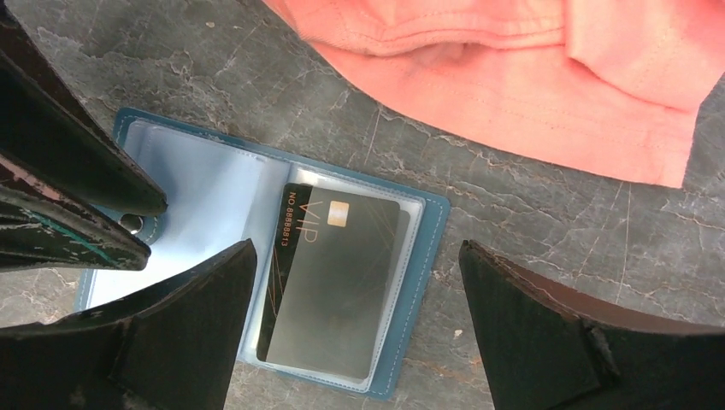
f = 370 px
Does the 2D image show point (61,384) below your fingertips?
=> yes
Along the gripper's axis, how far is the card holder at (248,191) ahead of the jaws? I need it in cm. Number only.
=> 2.9
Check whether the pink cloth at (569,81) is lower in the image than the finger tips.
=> no
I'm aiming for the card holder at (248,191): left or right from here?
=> left
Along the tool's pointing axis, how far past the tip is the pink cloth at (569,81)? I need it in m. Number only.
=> 0.071
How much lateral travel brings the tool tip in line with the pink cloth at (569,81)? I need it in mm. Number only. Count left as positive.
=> -99
